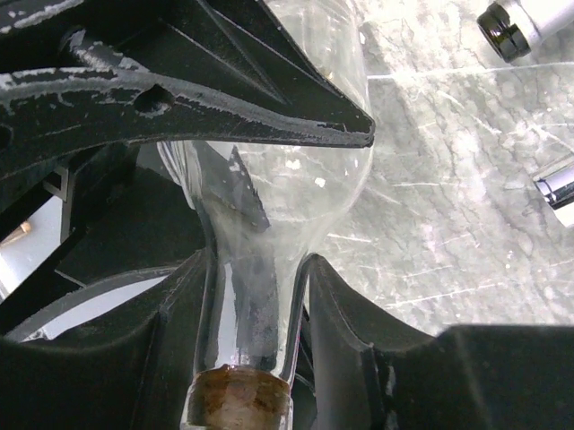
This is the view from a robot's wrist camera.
### How far past the fingertips, in the pointing direction, is the black cap, in cm?
~9.1 cm

### How much lateral travel brings the tool tip in line with the black cap, in cm?
10.8 cm right

